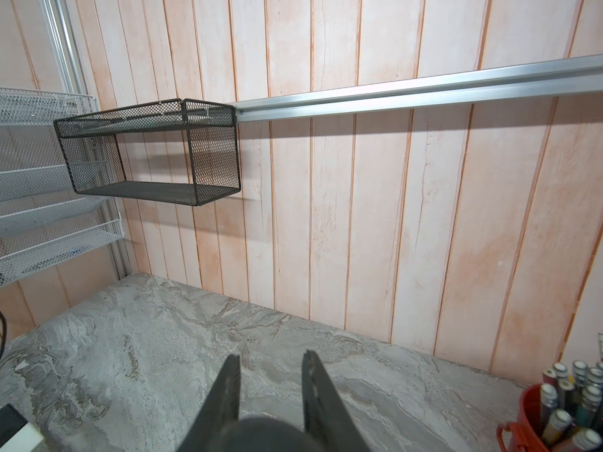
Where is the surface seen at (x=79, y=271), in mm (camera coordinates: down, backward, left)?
(110, -593, 575)

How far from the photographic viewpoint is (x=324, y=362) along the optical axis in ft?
1.397

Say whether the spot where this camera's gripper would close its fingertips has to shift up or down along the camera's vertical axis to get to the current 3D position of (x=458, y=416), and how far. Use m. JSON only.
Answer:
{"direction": "down", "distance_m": 0.182}

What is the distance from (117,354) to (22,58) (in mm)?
599

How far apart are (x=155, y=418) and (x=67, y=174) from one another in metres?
0.484

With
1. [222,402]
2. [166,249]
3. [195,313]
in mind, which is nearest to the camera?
[222,402]

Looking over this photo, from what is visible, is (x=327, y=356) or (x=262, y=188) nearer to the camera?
(x=327, y=356)

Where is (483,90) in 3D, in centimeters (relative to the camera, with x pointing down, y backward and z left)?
(-13.8, -29.8, -19.5)

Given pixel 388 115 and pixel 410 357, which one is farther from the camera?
pixel 410 357

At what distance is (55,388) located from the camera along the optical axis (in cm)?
36.5

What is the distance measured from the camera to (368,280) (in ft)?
1.501

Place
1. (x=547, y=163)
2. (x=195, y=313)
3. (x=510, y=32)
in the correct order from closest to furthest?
(x=510, y=32), (x=547, y=163), (x=195, y=313)

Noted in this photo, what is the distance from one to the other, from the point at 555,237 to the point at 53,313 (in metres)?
0.954

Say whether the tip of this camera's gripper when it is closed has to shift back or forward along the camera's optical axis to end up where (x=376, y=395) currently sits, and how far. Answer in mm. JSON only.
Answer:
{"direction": "forward", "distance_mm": 282}

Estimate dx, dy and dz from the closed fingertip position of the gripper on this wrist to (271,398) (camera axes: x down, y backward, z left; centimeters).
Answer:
(18.4, -27.2, 3.6)

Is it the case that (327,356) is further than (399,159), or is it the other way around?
(327,356)

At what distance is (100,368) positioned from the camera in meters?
0.401

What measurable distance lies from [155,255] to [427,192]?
65.4cm

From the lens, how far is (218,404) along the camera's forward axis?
6.7 cm

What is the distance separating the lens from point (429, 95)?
316mm

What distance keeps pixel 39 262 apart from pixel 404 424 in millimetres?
676

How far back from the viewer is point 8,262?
404mm

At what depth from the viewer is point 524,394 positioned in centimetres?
25.8

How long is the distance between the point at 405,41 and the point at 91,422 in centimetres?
64.3

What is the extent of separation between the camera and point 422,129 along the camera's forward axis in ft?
1.206

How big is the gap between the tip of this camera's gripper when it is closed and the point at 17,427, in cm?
27.7

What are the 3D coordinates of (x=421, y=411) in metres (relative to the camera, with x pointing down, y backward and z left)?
(0.231, -0.360, -0.157)
